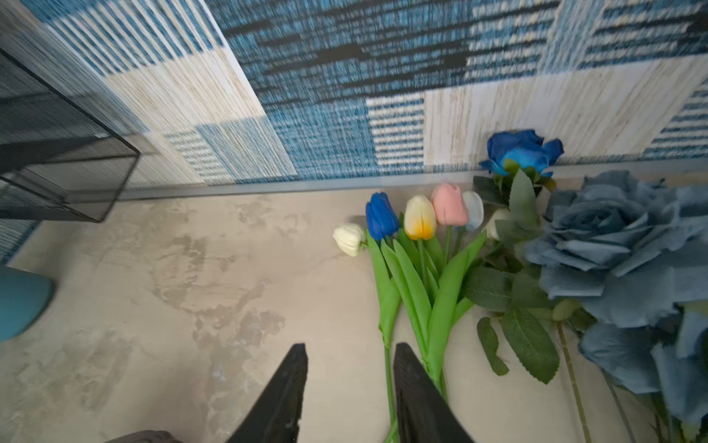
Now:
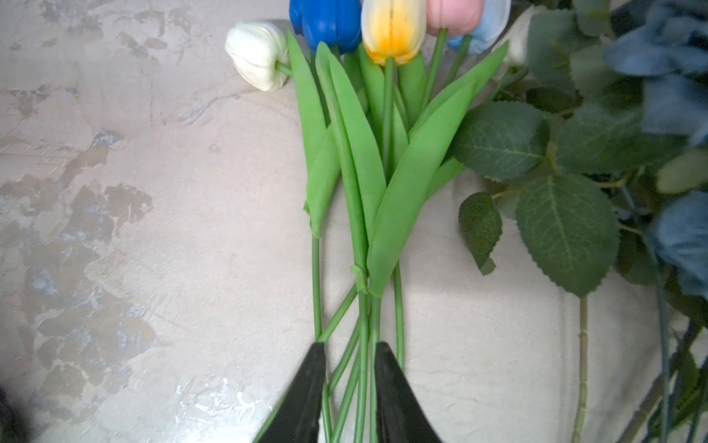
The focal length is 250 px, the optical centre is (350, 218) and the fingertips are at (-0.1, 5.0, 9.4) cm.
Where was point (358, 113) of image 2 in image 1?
[410, 267]
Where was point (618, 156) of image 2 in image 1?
[542, 299]
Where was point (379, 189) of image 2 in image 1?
[427, 310]
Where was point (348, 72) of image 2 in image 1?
[402, 246]
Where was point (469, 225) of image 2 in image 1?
[482, 338]
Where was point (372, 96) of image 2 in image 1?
[414, 261]
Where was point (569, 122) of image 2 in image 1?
[516, 280]
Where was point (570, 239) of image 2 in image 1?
[534, 346]
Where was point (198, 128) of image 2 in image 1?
[313, 276]
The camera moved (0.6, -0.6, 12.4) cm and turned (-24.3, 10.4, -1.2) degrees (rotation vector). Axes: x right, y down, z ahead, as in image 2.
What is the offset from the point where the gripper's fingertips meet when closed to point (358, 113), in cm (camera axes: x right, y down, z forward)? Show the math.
Match in image 1: (410, 267)
Lens distortion: small, but non-square pixels can throw off triangulation
Estimated depth ≈ 13.0 cm
Right of the camera ≈ 0.5 cm
Down from the camera ≈ -5.1 cm
From the fingertips = (right, down, depth) - fingertips = (0.5, -5.1, 13.0) - (-0.1, 5.0, 9.4) = (0.6, -10.1, 3.6) cm
If I closed now, would that point be between the fingertips? no
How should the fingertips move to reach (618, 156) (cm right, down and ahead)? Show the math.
Match in image 1: (542, 299)
Lens distortion: small
Without the rotation = (542, 299) rotated by (24.3, -10.4, 1.2) degrees = (471, 190)
Shift in x = 471 - 618 = -147 px
Pixels from centre = 471 - 350 = 121 px
Depth = (focal length × move right - pixels from centre × move ahead) / shift = (250 × 0.6 - 121 × 12.4) / (-147) = (150 - 1500.4) / (-147) = -1350.4 / (-147) = 9.2 cm
Right of the camera ≈ 9.9 cm
Down from the camera ≈ -2.1 cm
From the fingertips = (right, down, depth) - fingertips = (9.9, -2.1, 9.2) - (-0.1, 5.0, 9.4) = (10.0, -7.1, -0.2) cm
If I closed now, would that point be between the fingertips? no
